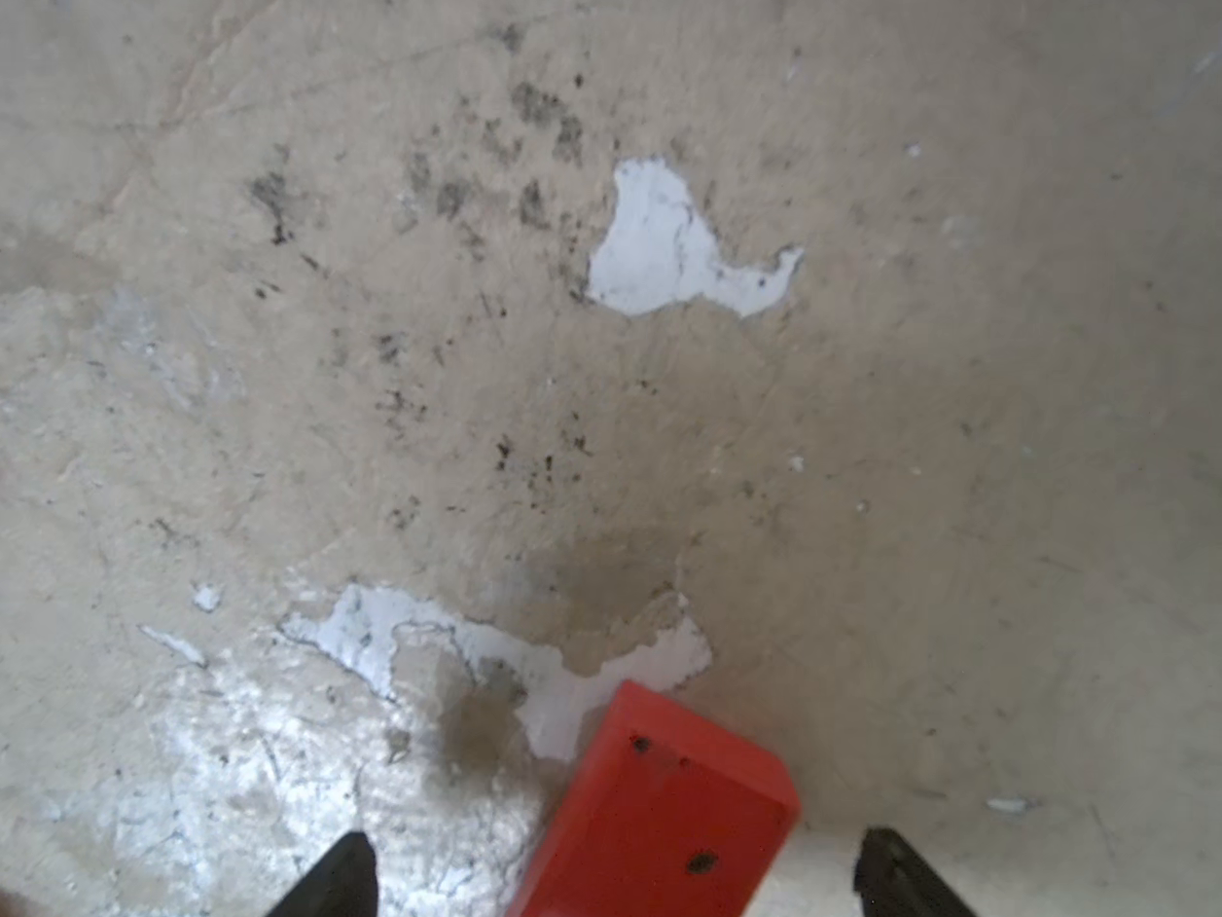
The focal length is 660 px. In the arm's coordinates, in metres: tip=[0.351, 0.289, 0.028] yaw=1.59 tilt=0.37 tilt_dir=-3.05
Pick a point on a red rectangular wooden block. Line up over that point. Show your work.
Red rectangular wooden block: at (633, 889)
Where the gripper would land: (608, 867)
Error right in the picture ≈ 0.004 m
Error up in the picture ≈ -0.004 m
Picture right, in the arm's axes = (cos(yaw), sin(yaw)) = (cos(1.59), sin(1.59)) = (-0.019, 1.000)
Picture up, in the arm's axes = (-sin(yaw), cos(yaw)) = (-1.000, -0.019)
Move = error right * picture right + error up * picture up = 0.004 * (-0.019, 1.000) + (-0.004) * (-1.000, -0.019) = (0.004, 0.004) m
New position = tip + move = (0.351, 0.289) + (0.004, 0.004) = (0.355, 0.293) m
Length of the move = sqrt(0.004^2 + 0.004^2) = 0.006 m
Lined up to begin with (within 0.02 m)? 0.006 < 0.02, so yes
